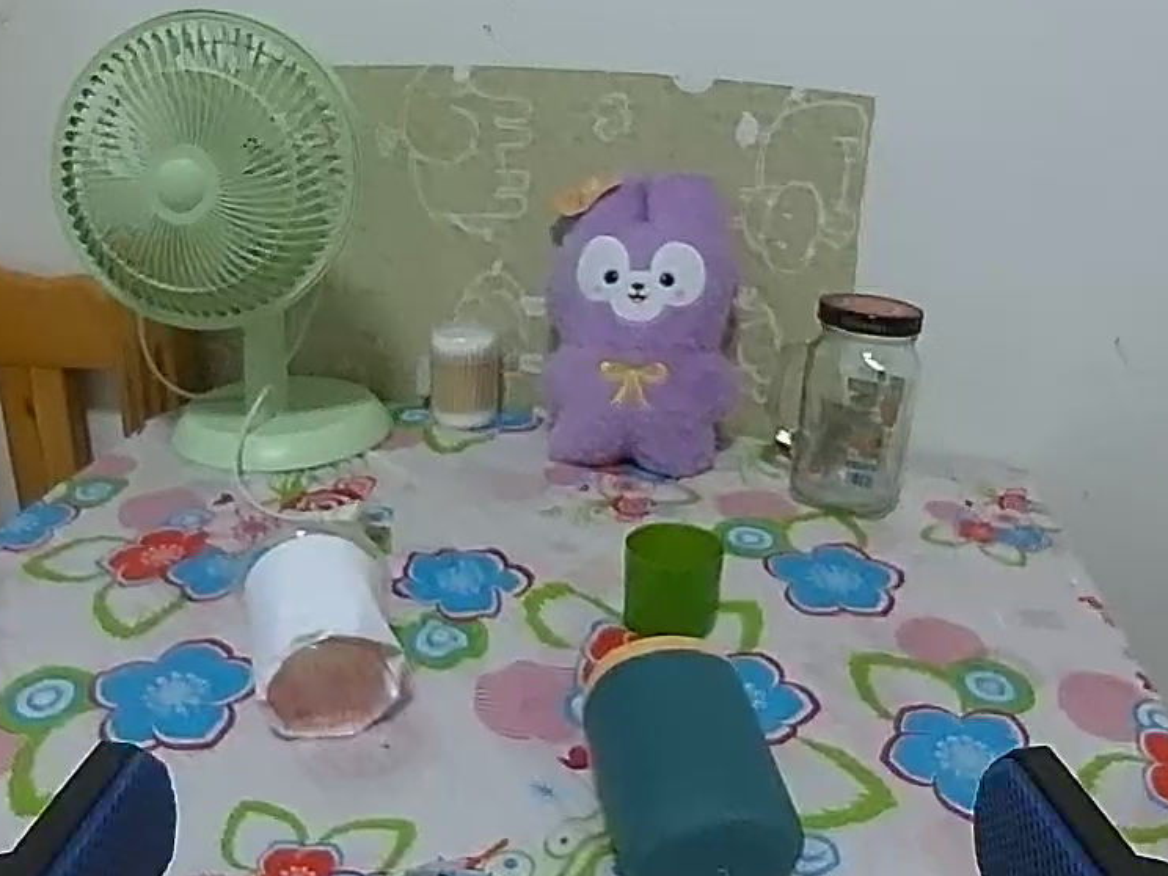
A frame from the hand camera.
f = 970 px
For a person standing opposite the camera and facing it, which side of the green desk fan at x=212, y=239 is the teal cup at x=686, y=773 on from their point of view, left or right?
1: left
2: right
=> 1
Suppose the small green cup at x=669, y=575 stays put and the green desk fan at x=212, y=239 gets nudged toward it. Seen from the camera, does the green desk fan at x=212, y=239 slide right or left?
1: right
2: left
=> 1
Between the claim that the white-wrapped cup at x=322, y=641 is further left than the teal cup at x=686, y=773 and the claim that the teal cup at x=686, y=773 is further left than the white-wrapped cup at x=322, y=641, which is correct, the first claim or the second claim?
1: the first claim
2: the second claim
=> 1
